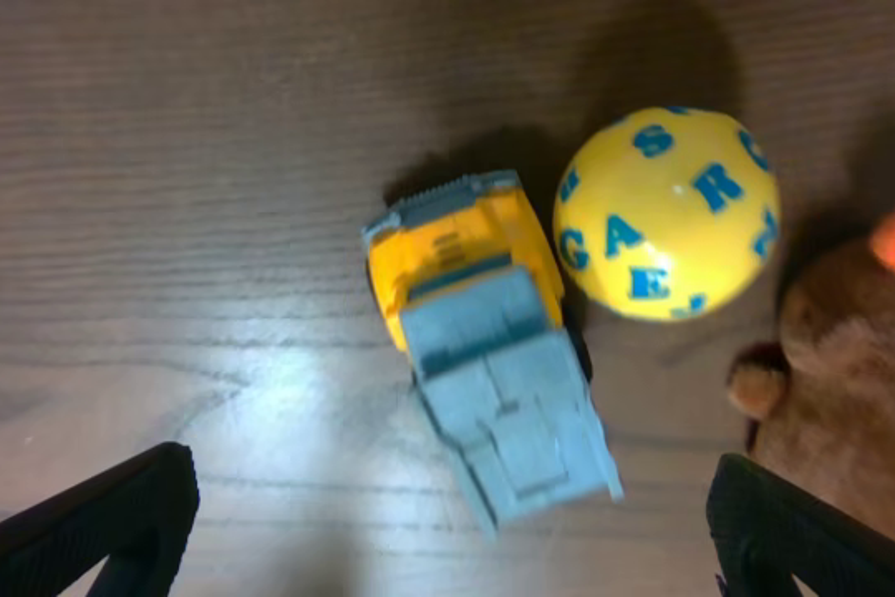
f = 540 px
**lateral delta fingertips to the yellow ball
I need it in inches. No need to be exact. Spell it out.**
Two inches to the right

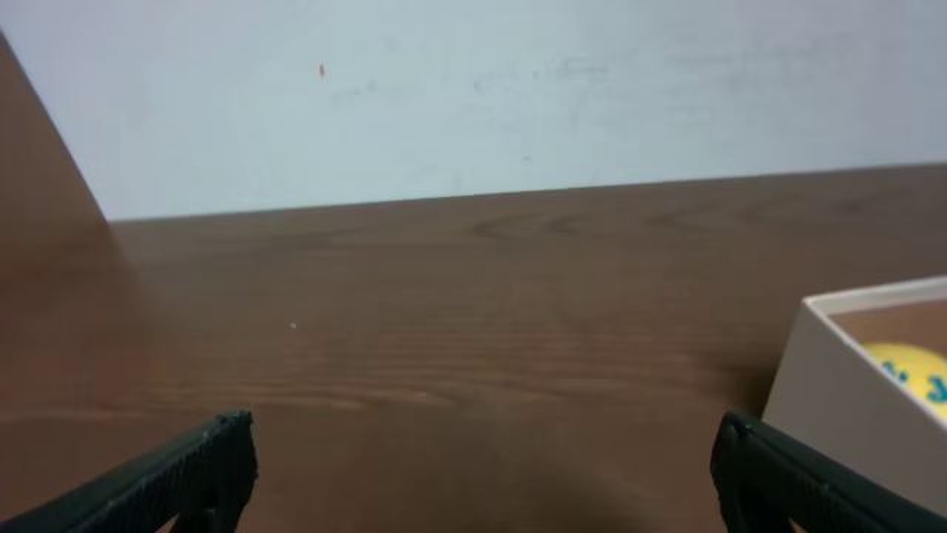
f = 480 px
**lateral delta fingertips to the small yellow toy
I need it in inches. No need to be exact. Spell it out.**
Seven inches to the right

